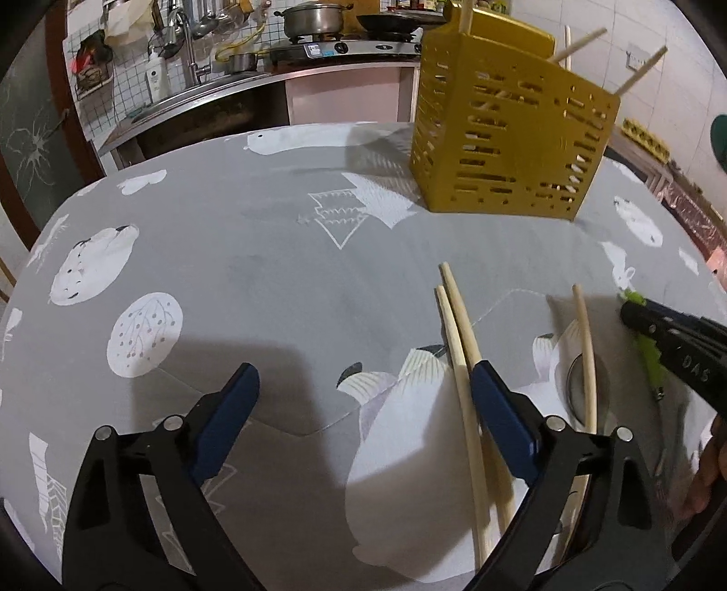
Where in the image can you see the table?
(272, 272)

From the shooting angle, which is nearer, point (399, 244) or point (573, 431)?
point (573, 431)

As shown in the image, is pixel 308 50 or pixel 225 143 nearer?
pixel 225 143

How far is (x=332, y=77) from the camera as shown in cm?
77.7

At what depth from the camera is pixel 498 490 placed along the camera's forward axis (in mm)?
87

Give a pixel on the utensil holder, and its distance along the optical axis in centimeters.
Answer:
(508, 132), 14.3 centimeters

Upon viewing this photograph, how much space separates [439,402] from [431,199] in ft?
0.457

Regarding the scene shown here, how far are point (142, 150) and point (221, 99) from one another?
31.2cm

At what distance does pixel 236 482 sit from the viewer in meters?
0.089

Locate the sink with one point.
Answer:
[181, 98]

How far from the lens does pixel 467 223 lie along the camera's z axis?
0.186 metres

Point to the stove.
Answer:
(344, 46)

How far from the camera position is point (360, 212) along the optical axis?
187mm

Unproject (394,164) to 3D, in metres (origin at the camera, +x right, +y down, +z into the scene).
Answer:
(0.028, -0.117, 0.232)

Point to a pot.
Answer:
(313, 17)

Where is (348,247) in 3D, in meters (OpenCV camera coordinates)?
(-0.009, -0.029, 0.167)

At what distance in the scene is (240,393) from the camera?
0.092 m

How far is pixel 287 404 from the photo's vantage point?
11.2 cm

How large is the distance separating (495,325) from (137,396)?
0.194m

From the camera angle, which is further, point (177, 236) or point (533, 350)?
point (177, 236)

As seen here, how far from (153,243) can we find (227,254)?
77 millimetres

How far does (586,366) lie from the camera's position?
0.105m
